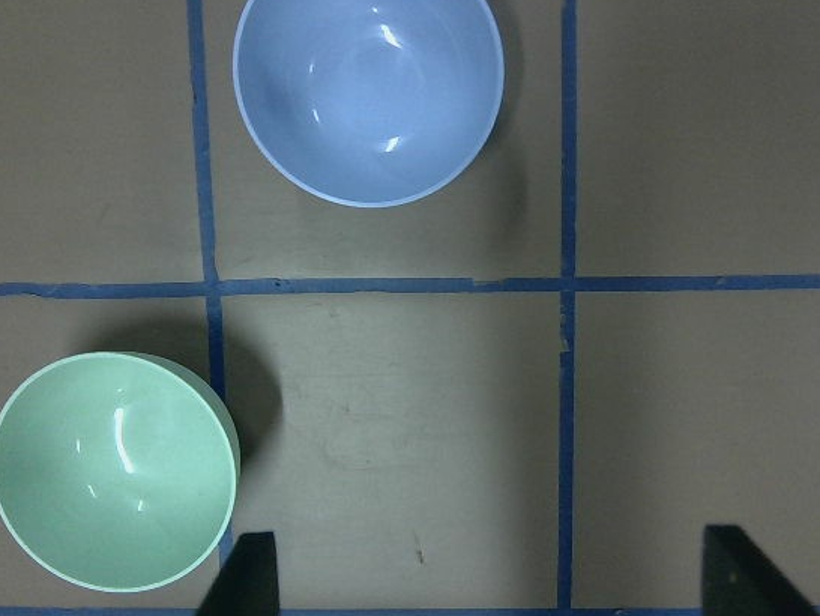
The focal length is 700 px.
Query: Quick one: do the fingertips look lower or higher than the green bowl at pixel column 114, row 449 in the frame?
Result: The fingertips are lower in the frame.
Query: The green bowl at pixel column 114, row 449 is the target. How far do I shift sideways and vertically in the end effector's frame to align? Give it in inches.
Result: Go 9.1 in to the left and 3.3 in down.
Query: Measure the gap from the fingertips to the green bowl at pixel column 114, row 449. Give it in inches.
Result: That's about 15.5 in.
